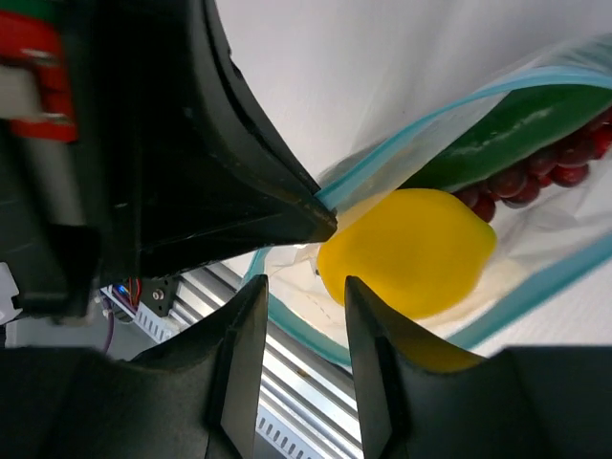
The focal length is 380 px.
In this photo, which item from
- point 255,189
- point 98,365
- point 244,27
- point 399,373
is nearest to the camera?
point 98,365

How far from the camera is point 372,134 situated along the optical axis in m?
0.30

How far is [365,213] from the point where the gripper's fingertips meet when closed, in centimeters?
4.4

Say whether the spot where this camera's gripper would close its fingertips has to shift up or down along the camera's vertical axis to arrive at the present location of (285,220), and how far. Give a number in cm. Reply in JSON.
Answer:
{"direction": "up", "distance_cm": 2.4}

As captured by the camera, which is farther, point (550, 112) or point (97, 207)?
point (550, 112)

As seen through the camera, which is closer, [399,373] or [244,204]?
[399,373]

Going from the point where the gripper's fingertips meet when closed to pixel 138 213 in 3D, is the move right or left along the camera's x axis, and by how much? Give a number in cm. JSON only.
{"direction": "left", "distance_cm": 4.0}

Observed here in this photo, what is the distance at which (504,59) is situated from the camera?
0.25m

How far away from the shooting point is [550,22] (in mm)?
232

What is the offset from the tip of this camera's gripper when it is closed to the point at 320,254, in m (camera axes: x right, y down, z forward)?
(0.007, -0.009, 0.035)

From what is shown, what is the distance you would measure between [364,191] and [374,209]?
2.3cm

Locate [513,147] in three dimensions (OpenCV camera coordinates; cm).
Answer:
(9.7, -4.1, 17.8)

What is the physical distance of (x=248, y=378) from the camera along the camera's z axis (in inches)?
3.89

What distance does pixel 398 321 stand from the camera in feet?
0.31

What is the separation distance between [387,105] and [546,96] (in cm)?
14.3

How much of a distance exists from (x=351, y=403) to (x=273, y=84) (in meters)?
0.31

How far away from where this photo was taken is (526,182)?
214 millimetres

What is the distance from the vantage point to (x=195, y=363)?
63mm

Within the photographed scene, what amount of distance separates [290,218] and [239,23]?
0.28 m

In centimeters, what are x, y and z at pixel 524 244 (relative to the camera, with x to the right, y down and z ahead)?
(15.3, 0.8, 26.5)

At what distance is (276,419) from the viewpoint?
42.1 cm

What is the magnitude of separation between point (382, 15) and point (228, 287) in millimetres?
302

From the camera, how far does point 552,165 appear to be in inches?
8.30

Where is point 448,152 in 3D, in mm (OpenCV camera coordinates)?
(68, -40, 185)

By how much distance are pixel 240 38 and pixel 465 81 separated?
0.675 ft

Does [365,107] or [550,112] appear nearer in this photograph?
[550,112]

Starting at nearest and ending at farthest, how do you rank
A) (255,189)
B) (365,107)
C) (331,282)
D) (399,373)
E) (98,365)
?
(98,365) < (399,373) < (255,189) < (331,282) < (365,107)
